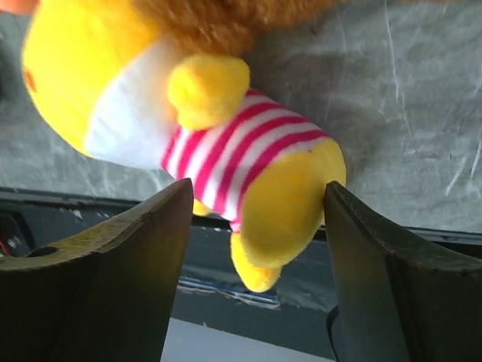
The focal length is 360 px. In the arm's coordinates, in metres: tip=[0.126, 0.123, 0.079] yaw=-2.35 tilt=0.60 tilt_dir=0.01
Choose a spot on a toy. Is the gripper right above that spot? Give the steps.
Toy: pixel (133, 100)
Where the gripper would land: (256, 188)
Gap right in the image ≈ -0.054 m
Gap up in the image ≈ 0.033 m
Image right, in the arm's axes = (cos(yaw), sin(yaw)) = (cos(-2.35), sin(-2.35)) = (-0.703, -0.711)
Image up, in the arm's axes = (-sin(yaw), cos(yaw)) = (0.711, -0.703)
Move = gap right × image right + gap up × image up = -0.054 × (-0.703, -0.711) + 0.033 × (0.711, -0.703) = (0.061, 0.015) m
Target = tip + move = (0.126, 0.123) + (0.061, 0.015) = (0.187, 0.138) m
Length of the move = √(0.061² + 0.015²) = 0.063 m
Lined up (within 0.02 m)? 0.063 ≥ 0.02, so no
